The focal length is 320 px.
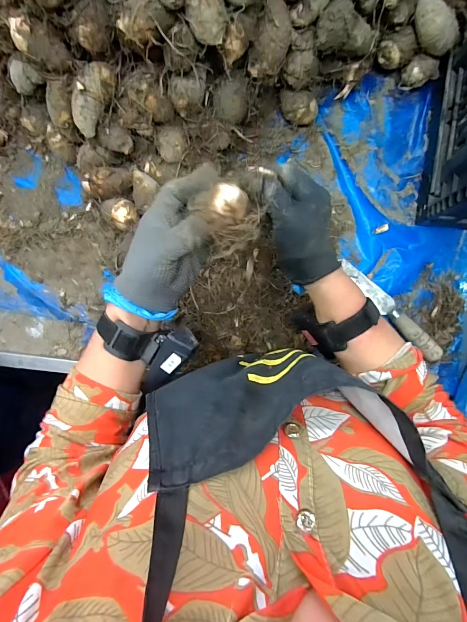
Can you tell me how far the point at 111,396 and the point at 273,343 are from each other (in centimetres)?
23.3

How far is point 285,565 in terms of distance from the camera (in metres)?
0.17

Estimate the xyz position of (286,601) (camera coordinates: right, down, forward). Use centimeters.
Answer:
(2.5, 13.8, 15.3)

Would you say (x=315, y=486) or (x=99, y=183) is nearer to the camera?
(x=315, y=486)

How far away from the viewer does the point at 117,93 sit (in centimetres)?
38.5

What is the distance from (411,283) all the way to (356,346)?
23.0 cm

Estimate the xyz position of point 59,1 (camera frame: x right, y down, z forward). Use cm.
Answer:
(-16.9, -30.0, 31.1)

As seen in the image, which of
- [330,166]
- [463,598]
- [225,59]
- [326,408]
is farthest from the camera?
[330,166]

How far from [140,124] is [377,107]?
13.64 inches

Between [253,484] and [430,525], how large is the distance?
0.10 meters

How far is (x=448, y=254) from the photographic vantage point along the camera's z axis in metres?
0.49

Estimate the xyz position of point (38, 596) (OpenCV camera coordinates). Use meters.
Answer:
(-0.100, 0.147, 0.166)

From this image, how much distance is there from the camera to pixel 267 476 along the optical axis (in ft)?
0.70

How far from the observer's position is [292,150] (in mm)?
475

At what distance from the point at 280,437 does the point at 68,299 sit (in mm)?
388

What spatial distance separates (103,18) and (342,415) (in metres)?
0.44

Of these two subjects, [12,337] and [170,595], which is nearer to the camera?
[170,595]

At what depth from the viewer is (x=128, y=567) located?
17.1 cm

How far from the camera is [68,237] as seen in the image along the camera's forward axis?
0.46 metres

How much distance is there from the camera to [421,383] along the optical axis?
1.039 feet

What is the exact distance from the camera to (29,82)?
38.7 centimetres

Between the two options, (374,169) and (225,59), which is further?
(374,169)

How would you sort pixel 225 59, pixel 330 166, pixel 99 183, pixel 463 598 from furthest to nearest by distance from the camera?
1. pixel 330 166
2. pixel 99 183
3. pixel 225 59
4. pixel 463 598
